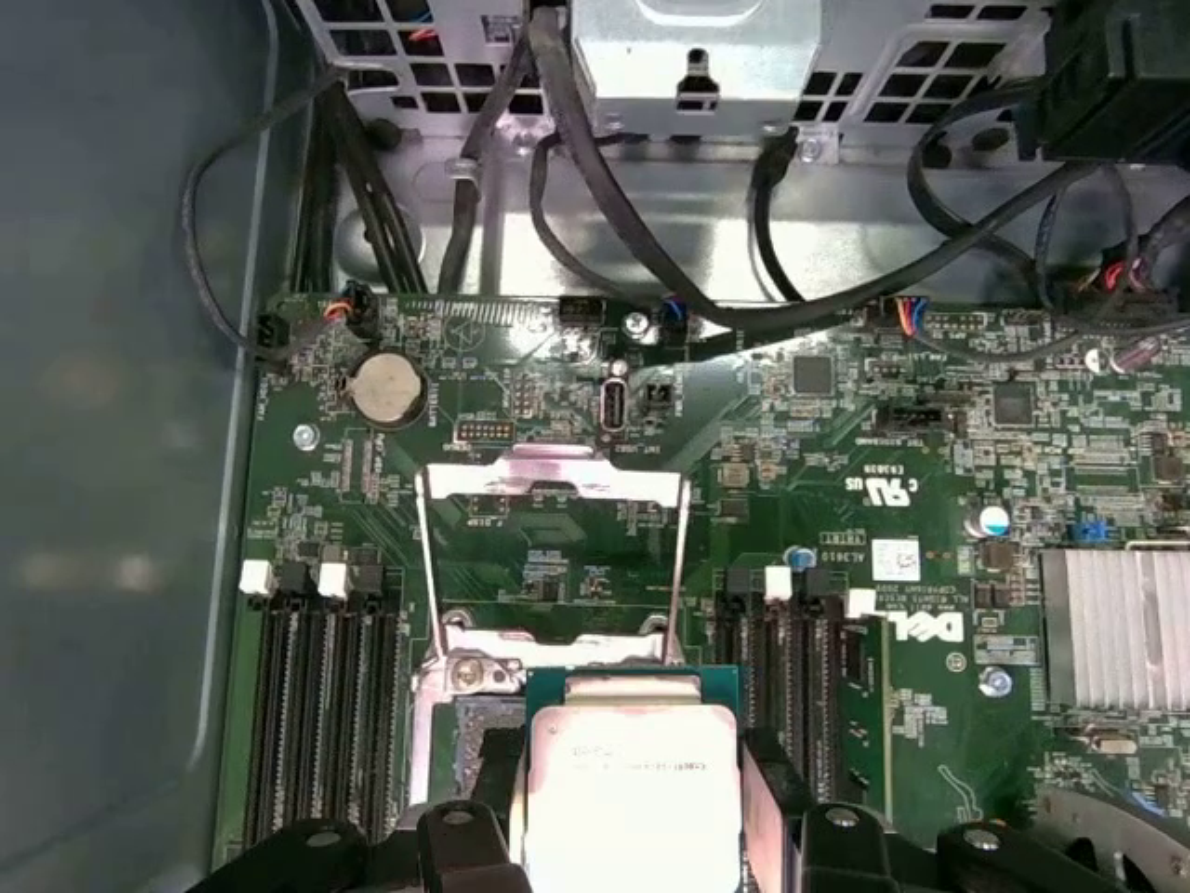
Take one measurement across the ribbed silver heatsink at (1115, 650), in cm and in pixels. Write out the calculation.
Real size ≈ 4.1 cm
Endpoints: (1115, 551), (1115, 707)
Size in the image = 707 − 551 = 156 px
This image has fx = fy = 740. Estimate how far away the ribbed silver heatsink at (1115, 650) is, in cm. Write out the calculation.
Distance from the camera = focal length × real size / size in the image = 740 × 4.1 / 156 = 19.4 cm
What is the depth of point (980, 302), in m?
0.230
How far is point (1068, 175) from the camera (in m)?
0.202
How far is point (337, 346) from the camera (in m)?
0.217
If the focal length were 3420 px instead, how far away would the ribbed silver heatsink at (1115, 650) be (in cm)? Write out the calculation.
Distance from the camera = focal length × real size / size in the image = 3420 × 4.1 / 156 = 89.9 cm
